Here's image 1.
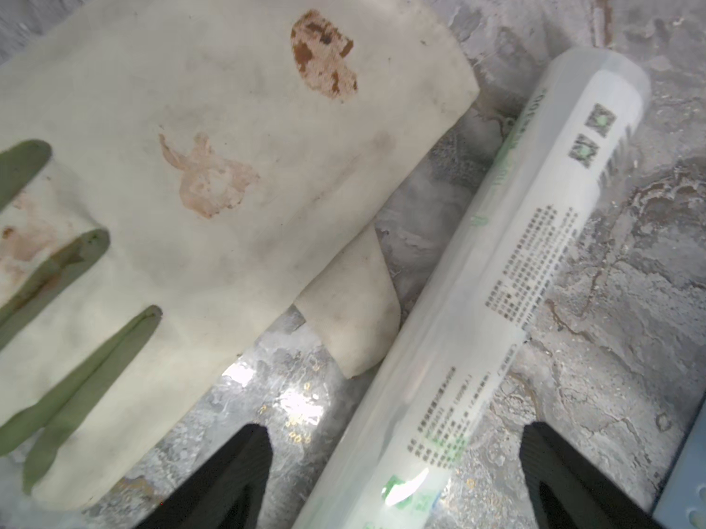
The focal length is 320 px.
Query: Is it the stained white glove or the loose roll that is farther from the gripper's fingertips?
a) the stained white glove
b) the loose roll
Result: a
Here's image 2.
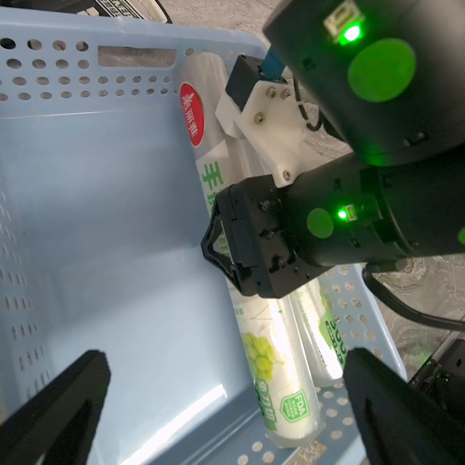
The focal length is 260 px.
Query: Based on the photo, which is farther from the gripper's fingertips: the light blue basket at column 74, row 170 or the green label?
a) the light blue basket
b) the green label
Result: a
